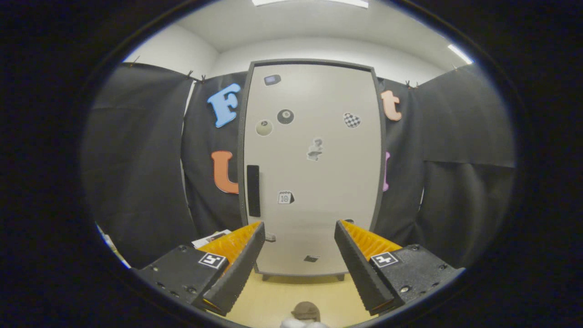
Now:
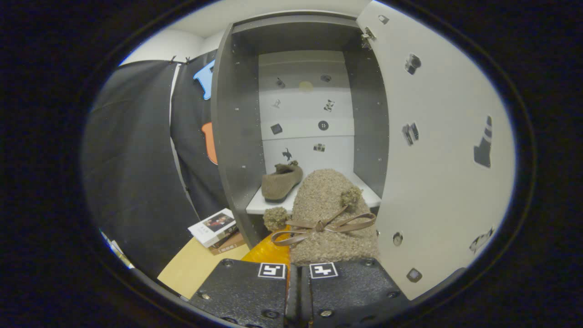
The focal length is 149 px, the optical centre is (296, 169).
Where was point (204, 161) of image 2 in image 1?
[210, 185]
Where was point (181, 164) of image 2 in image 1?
[187, 183]
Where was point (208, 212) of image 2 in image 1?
[208, 229]
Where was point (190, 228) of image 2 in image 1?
[194, 243]
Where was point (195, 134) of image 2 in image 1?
[204, 159]
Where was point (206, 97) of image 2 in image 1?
[218, 125]
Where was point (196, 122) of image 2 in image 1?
[206, 147]
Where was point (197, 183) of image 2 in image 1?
[200, 203]
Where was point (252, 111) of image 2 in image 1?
hidden
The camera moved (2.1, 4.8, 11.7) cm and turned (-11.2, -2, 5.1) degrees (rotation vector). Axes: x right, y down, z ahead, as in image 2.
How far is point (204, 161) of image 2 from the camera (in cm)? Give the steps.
Match in image 1: (210, 185)
Lens distortion: too large to triangulate
Depth by eye ≈ 76.9 cm
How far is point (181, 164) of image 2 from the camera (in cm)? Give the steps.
Match in image 1: (187, 183)
Lens distortion: too large to triangulate
Depth by eye ≈ 78.4 cm
